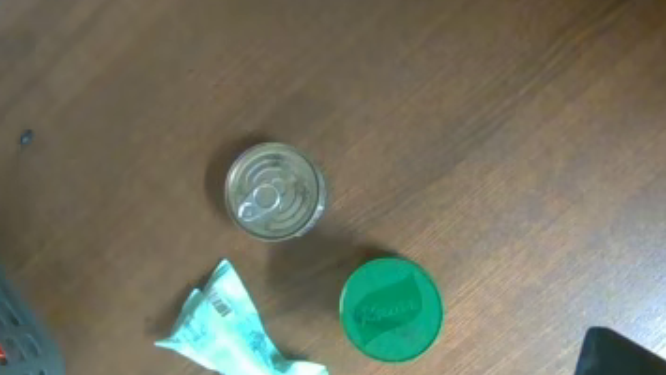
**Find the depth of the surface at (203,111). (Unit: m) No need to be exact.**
0.52 meters

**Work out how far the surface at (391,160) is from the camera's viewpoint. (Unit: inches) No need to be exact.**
19 inches

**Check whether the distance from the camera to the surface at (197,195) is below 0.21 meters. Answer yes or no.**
No

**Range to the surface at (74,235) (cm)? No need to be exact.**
52 centimeters

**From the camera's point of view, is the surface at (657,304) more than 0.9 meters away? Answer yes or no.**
No

